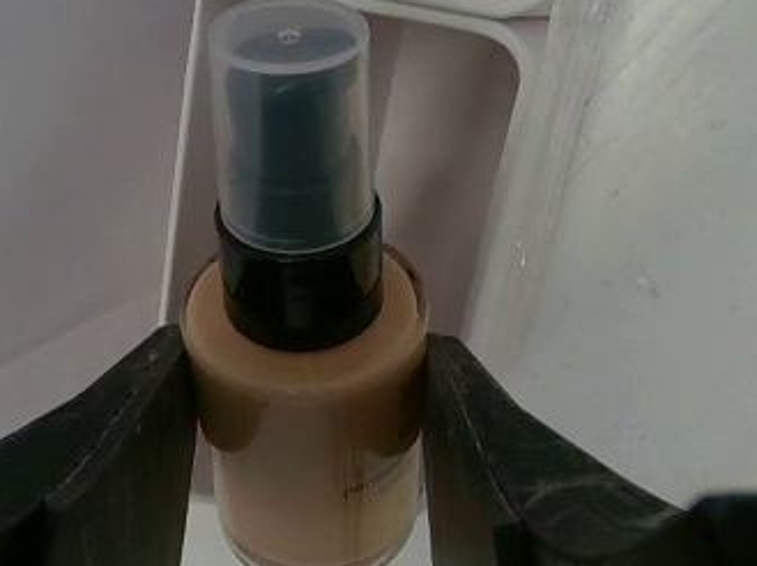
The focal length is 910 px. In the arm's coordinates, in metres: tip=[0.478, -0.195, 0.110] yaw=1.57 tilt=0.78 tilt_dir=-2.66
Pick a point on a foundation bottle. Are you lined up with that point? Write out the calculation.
Foundation bottle: at (307, 314)
Spot straight below the gripper: (311, 354)
Offset right in the picture: about 0.011 m
Offset up in the picture: about 0.015 m
Picture right, in the arm's axes = (cos(yaw), sin(yaw)) = (cos(1.57), sin(1.57)) = (0.001, 1.000)
Picture up, in the arm's axes = (-sin(yaw), cos(yaw)) = (-1.000, 0.001)
Move = offset right * picture right + offset up * picture up = 0.011 * (0.001, 1.000) + 0.015 * (-1.000, 0.001) = (-0.015, 0.011) m
Target = tip + move = (0.478, -0.195) + (-0.015, 0.011) = (0.463, -0.184) m
Length of the move = sqrt((-0.015)^2 + 0.011^2) = 0.019 m
Lined up (within 0.02 m)? 0.019 < 0.02, so yes
